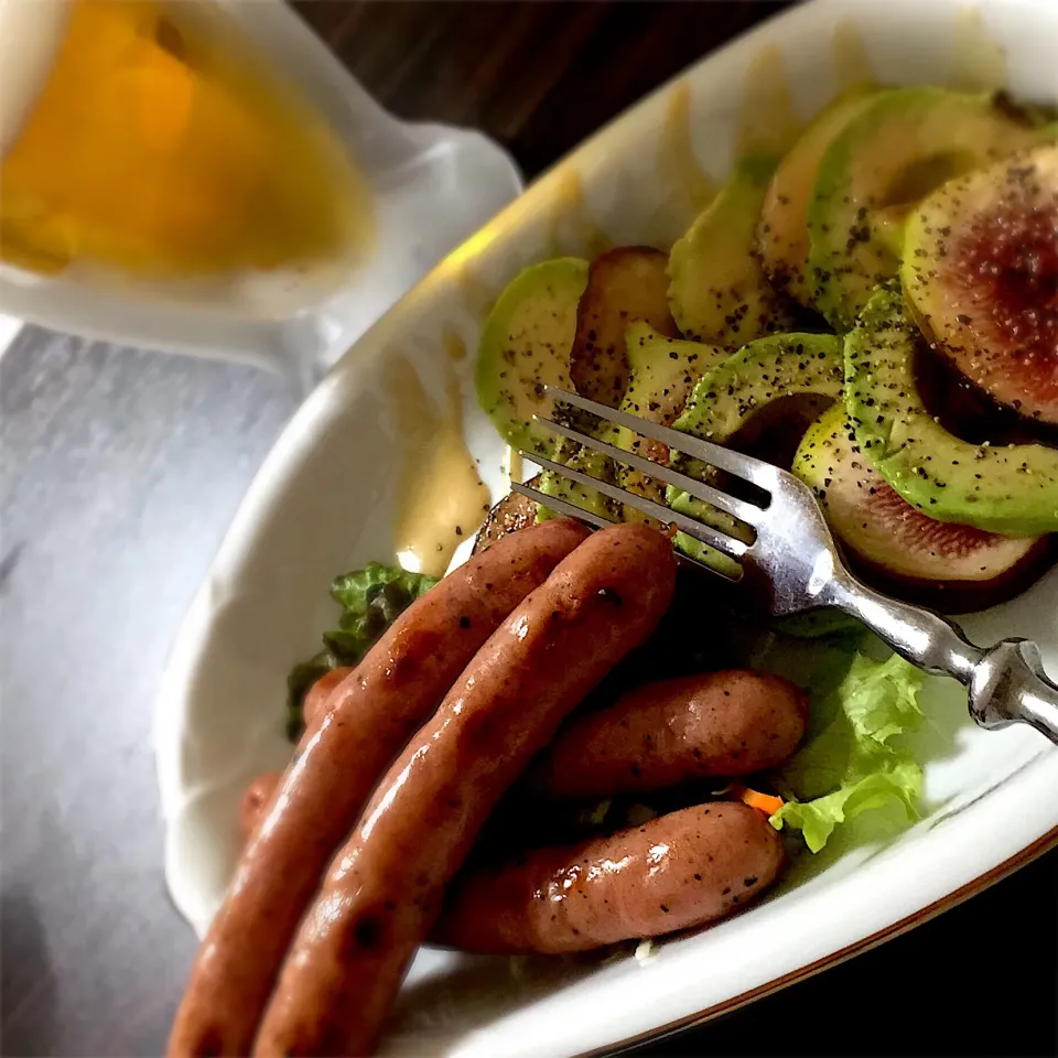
1. Let me know the length of the fork tine at (677, 441). Report lengths in inches.
about 1.8 inches
2. Give the true size of the fig slice at (907, 530) along its longest axis. Report lengths in inches.
about 1.8 inches
3. Let's figure out how wide the fork tine at (677, 441) is. Report lengths in inches.
about 0.1 inches
4. Straight-line distance, the fig slice at (907, 530) to the green lettuce leaf at (855, 751) (inches)?
about 1.6 inches
5. Q: distance between the sausage at (615, 884) and the fork tine at (677, 441) (inches)?
about 3.2 inches
